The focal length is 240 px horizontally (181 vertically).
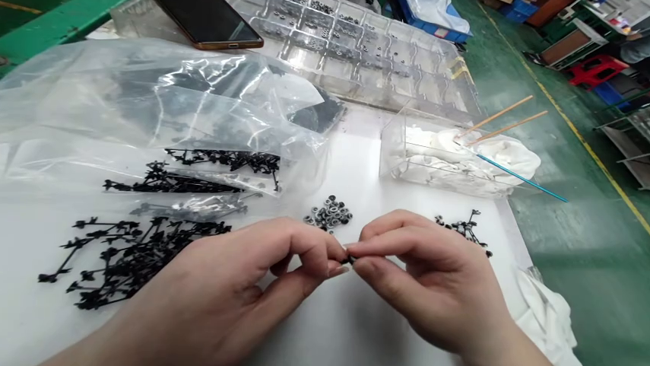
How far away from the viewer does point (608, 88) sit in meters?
3.173

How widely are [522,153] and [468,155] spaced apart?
0.288 ft

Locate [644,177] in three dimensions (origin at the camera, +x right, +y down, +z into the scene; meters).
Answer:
(3.897, -0.061, 2.400)

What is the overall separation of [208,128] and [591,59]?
527.3 cm

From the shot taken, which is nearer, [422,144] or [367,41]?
[422,144]

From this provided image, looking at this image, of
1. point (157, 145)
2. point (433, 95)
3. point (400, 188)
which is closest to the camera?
point (157, 145)

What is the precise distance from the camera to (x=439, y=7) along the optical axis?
1.134 meters

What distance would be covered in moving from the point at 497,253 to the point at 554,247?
176.3cm

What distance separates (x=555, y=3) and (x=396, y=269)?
220.44 inches

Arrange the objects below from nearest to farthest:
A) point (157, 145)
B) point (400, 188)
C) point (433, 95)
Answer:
point (157, 145)
point (400, 188)
point (433, 95)

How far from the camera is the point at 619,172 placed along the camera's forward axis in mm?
2372

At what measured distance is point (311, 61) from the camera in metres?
0.348

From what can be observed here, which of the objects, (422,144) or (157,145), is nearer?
(157,145)

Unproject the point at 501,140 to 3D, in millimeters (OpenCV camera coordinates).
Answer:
(261, -81, 308)

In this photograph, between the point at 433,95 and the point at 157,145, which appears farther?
the point at 433,95

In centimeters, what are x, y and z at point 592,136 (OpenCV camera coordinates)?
(343.2, -76.1, 251.1)

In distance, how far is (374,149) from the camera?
320 millimetres

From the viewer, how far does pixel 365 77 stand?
0.391 meters

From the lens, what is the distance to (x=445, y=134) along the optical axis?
1.014 ft

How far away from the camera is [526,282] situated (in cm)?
27.9

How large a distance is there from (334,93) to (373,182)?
0.189 m

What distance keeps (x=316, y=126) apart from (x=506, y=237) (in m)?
0.324

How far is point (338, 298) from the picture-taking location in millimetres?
231
